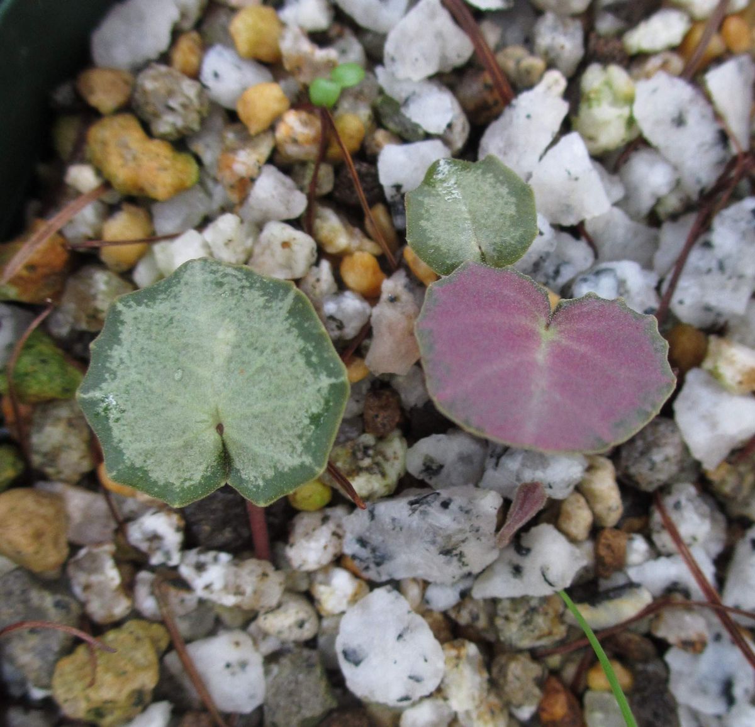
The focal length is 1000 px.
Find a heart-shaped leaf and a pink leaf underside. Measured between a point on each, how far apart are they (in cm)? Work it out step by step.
Heart-shaped leaf: at (214, 385), depth ≈ 6.8 cm
Pink leaf underside: at (539, 363), depth ≈ 6.6 cm
Difference across the image ≈ 2.2 cm
Depth difference = 6.8 - 6.6 = 0.2 cm
Distance = √(difference across the image² + depth difference²) = √(2.2² + 0.2²) = 2.2 cm
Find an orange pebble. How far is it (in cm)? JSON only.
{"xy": [187, 53], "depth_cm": 8.1}
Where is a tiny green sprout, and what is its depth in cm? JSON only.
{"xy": [335, 85], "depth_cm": 7.7}
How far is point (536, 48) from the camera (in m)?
0.083
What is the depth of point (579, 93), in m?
0.084
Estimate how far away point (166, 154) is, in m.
0.079
